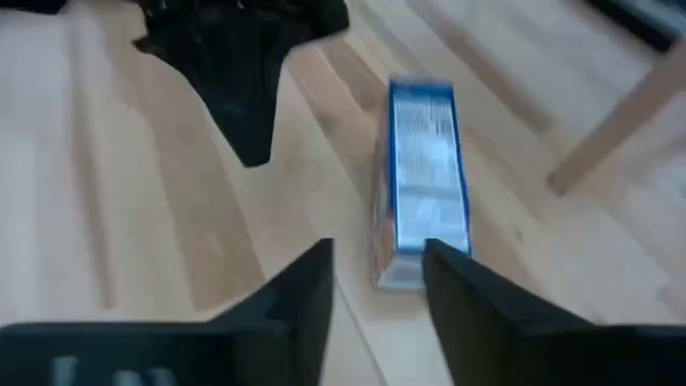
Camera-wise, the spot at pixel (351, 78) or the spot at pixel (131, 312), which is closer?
the spot at pixel (131, 312)
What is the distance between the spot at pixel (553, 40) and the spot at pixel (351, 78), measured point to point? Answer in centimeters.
25.3 cm
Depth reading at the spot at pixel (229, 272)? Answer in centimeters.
22.7 cm
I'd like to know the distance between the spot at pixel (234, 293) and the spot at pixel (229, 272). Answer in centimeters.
1.4 cm
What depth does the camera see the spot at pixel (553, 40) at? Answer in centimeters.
40.0 cm
